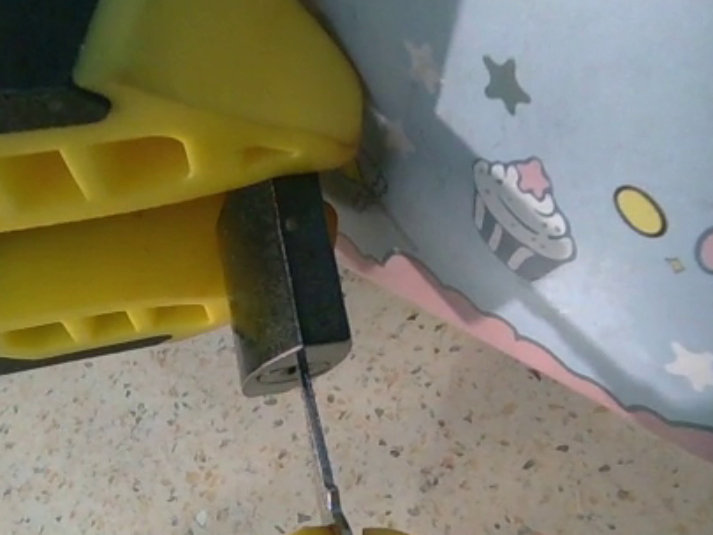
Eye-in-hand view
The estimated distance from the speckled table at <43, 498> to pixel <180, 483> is 62 millimeters.
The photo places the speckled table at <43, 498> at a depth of 226 millimeters.
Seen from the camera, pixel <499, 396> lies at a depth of 165 millimeters.
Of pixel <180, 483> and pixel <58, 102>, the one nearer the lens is pixel <58, 102>.
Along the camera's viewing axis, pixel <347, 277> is 209 millimeters out.
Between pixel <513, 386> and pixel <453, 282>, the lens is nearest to pixel <453, 282>.
